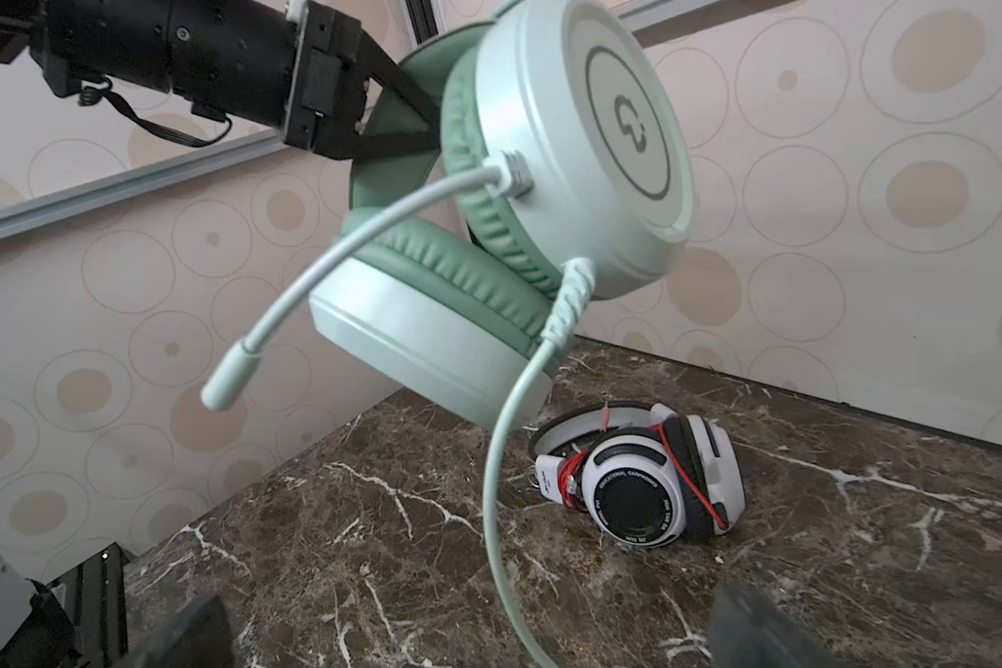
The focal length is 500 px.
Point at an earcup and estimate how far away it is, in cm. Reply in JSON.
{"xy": [493, 222], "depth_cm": 15.6}
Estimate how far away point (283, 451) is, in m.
0.84
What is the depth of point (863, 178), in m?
0.48
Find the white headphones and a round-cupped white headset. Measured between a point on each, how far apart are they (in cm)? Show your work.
White headphones: pixel (652, 480), depth ≈ 42.7 cm
Round-cupped white headset: pixel (563, 156), depth ≈ 14.0 cm
Offset across the image ≈ 20.9 cm
Depth offset = 42.7 − 14.0 = 28.7 cm
Total distance = √(offset across the image² + depth offset²) = √(20.9² + 28.7²) = 35.5 cm
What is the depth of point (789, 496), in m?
0.47
